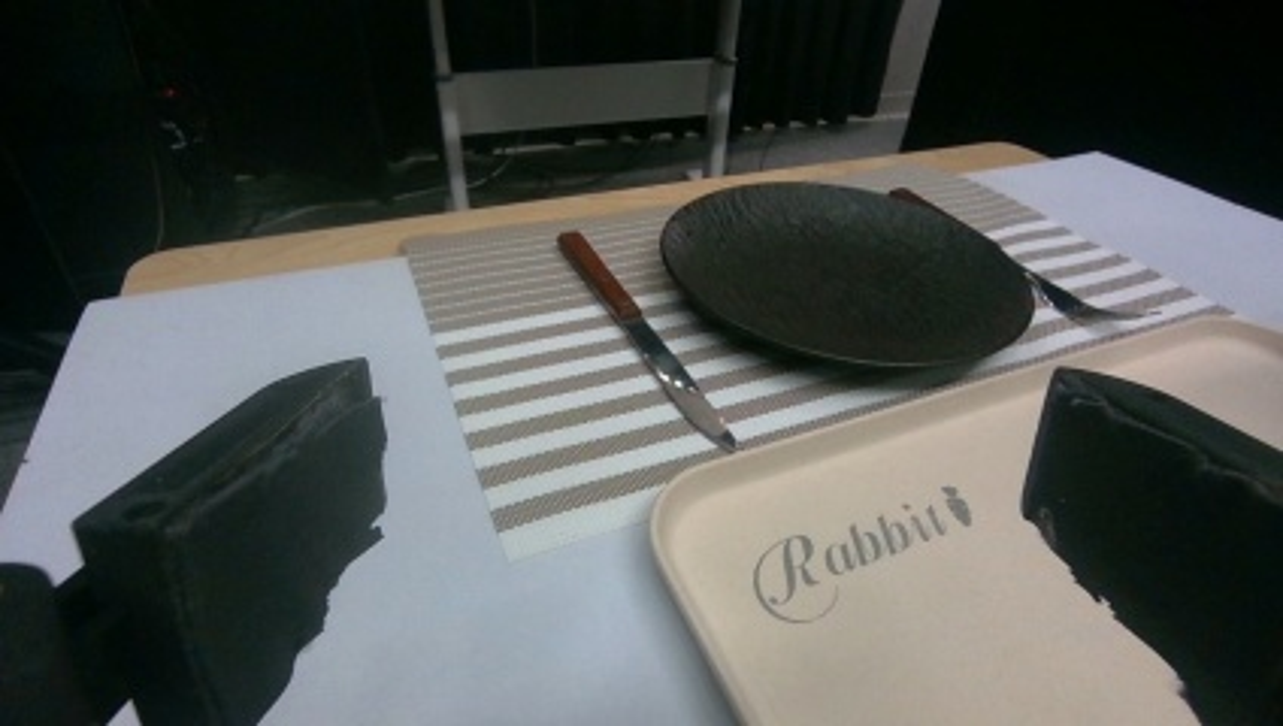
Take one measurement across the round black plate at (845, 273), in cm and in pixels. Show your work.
True size ≈ 20.3 cm
Edge pixels: (665, 262), (1030, 287)
Size in the image = √((1030 - 665)² + (287 - 262)²) = 366 px
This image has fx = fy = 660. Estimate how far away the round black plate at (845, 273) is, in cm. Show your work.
Distance = focal length × true size / size in the image = 660 × 20.3 / 366 = 36.6 cm
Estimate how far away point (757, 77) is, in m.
2.347
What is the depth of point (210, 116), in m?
1.645
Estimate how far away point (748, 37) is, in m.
2.244
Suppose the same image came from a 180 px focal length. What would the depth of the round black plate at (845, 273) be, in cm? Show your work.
Distance = focal length × true size / size in the image = 180 × 20.3 / 366 = 10.0 cm
